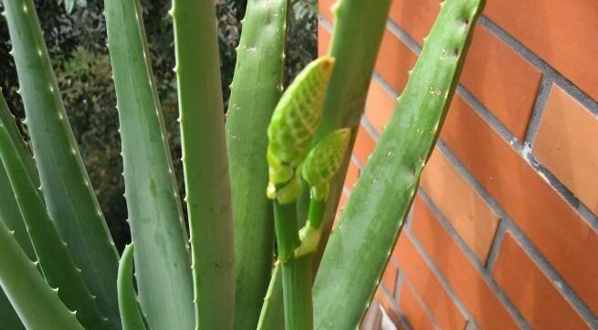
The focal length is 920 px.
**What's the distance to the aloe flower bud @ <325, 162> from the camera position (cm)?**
It's 56.7 cm away.

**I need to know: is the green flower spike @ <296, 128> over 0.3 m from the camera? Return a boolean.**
True

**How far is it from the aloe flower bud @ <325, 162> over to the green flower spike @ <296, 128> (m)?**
roughly 0.044 m

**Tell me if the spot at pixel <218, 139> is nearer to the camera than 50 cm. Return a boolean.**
False

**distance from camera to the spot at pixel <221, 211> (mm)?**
It's 813 mm away.

